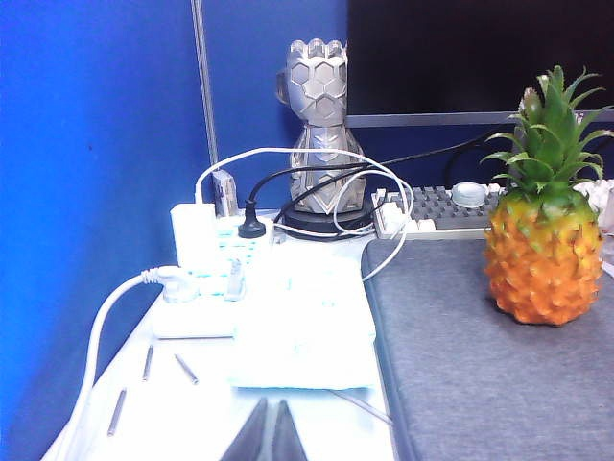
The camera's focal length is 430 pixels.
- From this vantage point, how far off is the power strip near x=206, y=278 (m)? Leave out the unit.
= 0.469
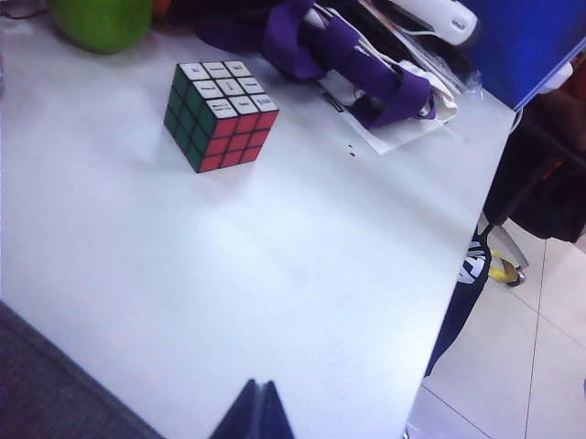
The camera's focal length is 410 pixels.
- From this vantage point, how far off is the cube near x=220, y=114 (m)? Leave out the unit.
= 0.278
